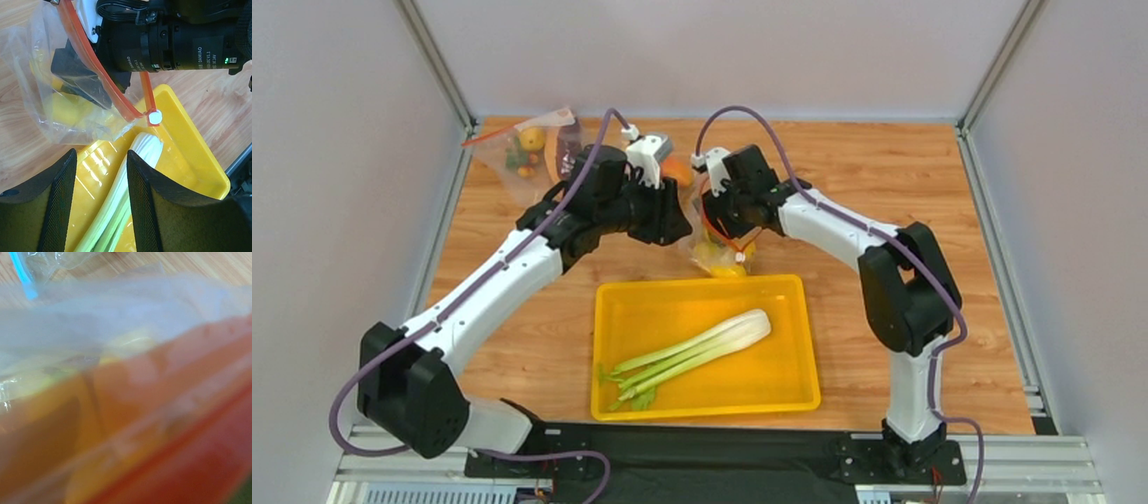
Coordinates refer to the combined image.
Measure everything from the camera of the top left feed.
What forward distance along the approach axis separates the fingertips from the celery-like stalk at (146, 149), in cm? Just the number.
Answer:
11.6
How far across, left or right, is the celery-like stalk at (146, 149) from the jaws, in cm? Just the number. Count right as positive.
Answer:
7.5
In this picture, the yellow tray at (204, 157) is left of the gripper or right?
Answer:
right
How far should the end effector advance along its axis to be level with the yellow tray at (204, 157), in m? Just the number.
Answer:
0.129
